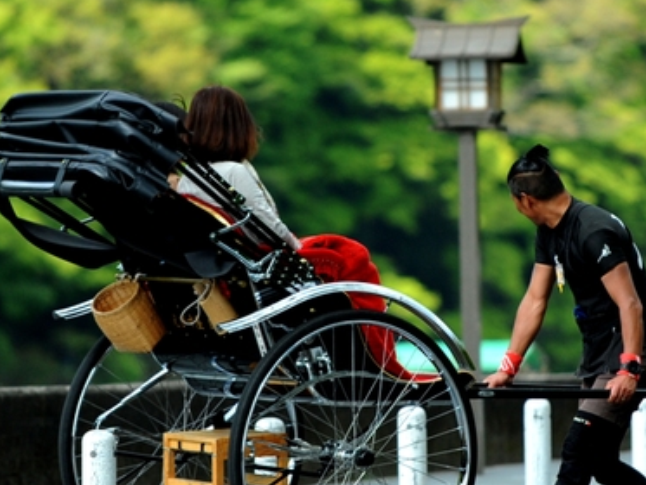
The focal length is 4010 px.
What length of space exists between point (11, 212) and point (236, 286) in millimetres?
1016

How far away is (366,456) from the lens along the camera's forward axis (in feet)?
50.8

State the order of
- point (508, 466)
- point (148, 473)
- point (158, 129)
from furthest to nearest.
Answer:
point (508, 466) → point (148, 473) → point (158, 129)

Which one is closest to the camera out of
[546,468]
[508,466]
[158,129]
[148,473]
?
[158,129]

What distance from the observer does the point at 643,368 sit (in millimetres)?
16198

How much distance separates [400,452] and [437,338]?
0.68 metres

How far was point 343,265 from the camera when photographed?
15841 mm

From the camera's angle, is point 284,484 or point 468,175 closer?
point 284,484

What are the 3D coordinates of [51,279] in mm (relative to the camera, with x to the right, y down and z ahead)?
(-5393, 738, 79547)

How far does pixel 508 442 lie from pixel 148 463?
50.5ft

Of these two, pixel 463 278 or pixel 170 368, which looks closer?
pixel 170 368

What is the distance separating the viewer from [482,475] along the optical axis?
2960cm

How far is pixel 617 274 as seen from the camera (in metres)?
15.8

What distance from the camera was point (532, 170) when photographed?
631 inches

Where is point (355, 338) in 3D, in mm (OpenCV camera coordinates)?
(127, 371, 15472)

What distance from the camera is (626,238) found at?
15961 millimetres

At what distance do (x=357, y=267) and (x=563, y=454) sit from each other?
127 cm

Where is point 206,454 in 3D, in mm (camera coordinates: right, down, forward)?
(-486, 888, 16804)

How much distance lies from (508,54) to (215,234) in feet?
48.1

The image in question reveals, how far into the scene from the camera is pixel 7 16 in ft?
260

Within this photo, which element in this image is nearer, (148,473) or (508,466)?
(148,473)

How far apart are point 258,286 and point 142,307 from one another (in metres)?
0.50

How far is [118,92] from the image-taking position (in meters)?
15.0
